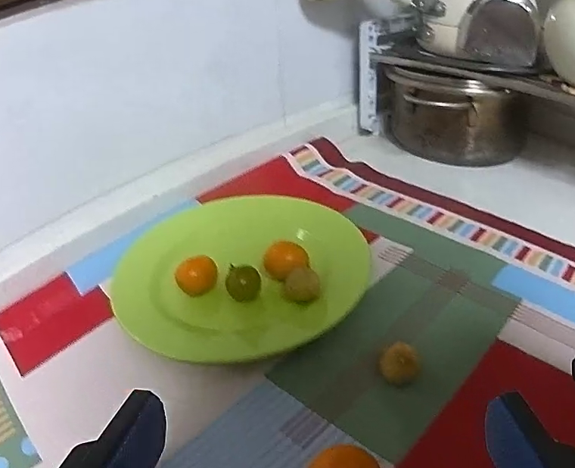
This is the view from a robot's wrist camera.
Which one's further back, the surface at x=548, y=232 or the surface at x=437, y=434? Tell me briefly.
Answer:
Looks like the surface at x=548, y=232.
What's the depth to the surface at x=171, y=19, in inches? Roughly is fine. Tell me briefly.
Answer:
Its depth is about 16 inches.
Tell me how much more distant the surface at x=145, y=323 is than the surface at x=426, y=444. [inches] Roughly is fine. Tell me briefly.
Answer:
It's 4 inches deeper.
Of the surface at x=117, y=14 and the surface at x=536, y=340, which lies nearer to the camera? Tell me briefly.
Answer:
The surface at x=536, y=340 is nearer the lens.
